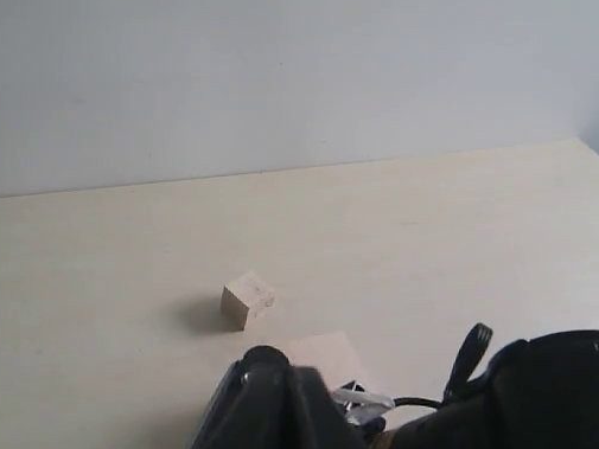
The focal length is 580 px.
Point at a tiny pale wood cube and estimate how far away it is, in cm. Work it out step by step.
Position in the image: (247, 299)
Edge pixels: (227, 316), (263, 280)
Apparent size = sqrt((263 - 227)^2 + (316 - 280)^2) = 51 px
Actual size ≈ 5.4 cm
Depth = focal length * actual size / apparent size = 580 * 5.4 / 51 = 61.4 cm
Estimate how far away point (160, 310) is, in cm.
61.5
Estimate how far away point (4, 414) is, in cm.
50.5
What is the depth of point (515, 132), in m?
0.991
